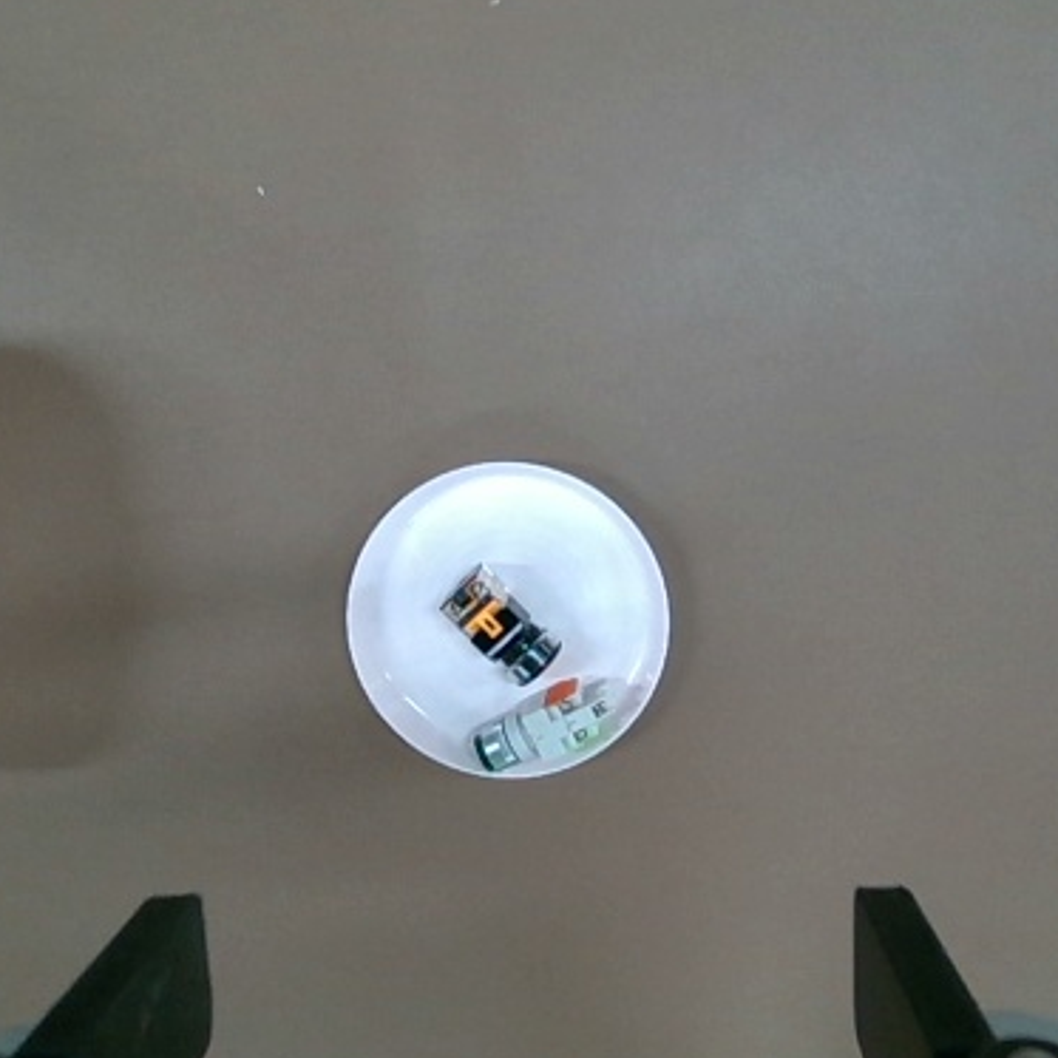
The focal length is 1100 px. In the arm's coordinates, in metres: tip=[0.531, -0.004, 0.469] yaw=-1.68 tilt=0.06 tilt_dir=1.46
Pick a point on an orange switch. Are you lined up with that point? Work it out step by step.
Orange switch: at (497, 625)
Where the gripper would land: (624, 522)
Gap right in the image ≈ -0.070 m
Gap up in the image ≈ -0.054 m
Image right, in the arm's axes = (cos(yaw), sin(yaw)) = (cos(-1.68), sin(-1.68)) = (-0.109, -0.994)
Image up, in the arm's axes = (-sin(yaw), cos(yaw)) = (0.994, -0.109)
Move = gap right × image right + gap up × image up = -0.070 × (-0.109, -0.994) + (-0.054) × (0.994, -0.109) = (-0.046, 0.075) m
New position = tip + move = (0.531, -0.004) + (-0.046, 0.075) = (0.485, 0.071) m
Distance to move = √((-0.046)² + 0.075²) = 0.088 m
Lined up (within 0.02 m)? 0.088 ≥ 0.02, so no
